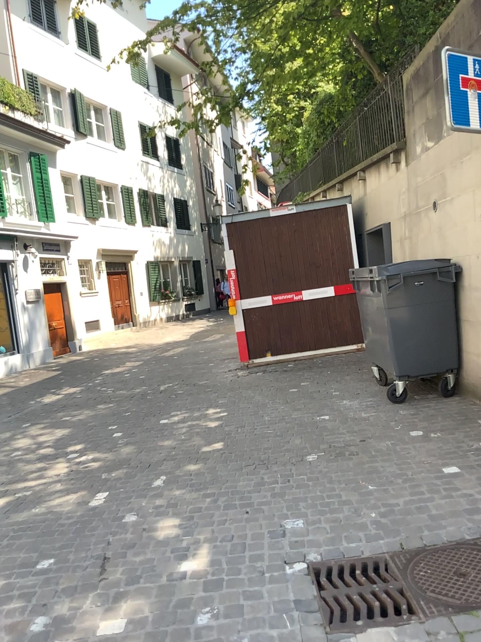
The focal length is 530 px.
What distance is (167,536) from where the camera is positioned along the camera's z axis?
300cm

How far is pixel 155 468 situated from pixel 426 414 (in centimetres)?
233

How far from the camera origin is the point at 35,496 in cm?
393

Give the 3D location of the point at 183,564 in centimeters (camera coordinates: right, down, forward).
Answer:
(-29, 123, 268)

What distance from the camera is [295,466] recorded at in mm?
3838

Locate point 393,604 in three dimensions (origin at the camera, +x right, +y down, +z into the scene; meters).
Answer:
(0.62, 1.17, 2.19)

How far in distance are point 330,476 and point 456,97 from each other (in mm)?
2747

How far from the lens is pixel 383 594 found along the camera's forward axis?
89.2 inches

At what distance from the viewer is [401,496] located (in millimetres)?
3133

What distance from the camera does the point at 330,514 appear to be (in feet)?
9.98

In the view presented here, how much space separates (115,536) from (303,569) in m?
1.17

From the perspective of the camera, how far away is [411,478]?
3.34 meters

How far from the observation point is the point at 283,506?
3.21 m

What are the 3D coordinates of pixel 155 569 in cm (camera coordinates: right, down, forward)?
(-43, 125, 267)

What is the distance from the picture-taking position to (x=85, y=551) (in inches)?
116
